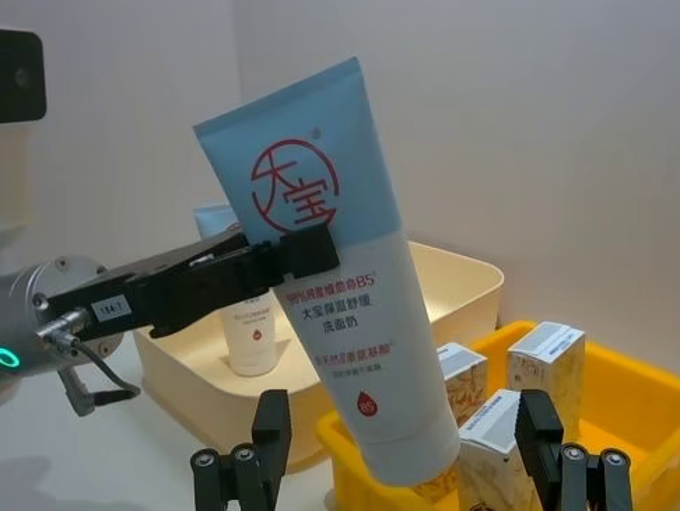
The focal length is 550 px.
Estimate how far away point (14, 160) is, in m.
0.261
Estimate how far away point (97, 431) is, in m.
0.490
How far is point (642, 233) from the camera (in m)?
0.491
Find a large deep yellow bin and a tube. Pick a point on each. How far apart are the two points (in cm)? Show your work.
Large deep yellow bin: at (641, 410), depth ≈ 43.2 cm
Tube: at (295, 158), depth ≈ 19.9 cm
Difference across the image ≈ 27.8 cm
Depth difference = 43.2 − 19.9 = 23.3 cm
Distance = √(difference across the image² + depth difference²) = √(27.8² + 23.3²) = 36.3 cm
